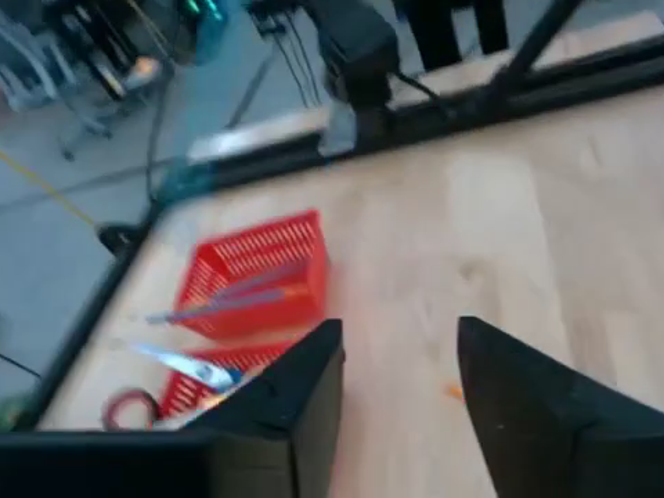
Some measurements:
1. How far left or right should I steer the arm to line up with the scissors at (217,378)?
Options: 12.6 centimetres to the left | 12.6 centimetres to the right
12.6 centimetres to the left
2. What's the z-distance of the scissors at (217,378) from the camera?
Options: 37.4 centimetres | 18.9 centimetres
37.4 centimetres
